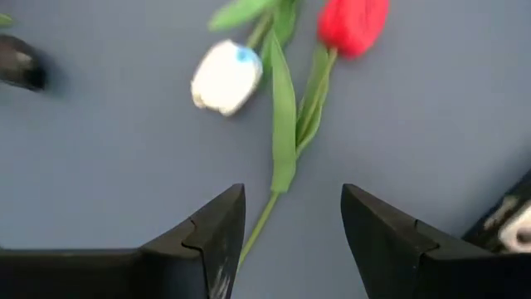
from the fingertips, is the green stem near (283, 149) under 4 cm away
No.
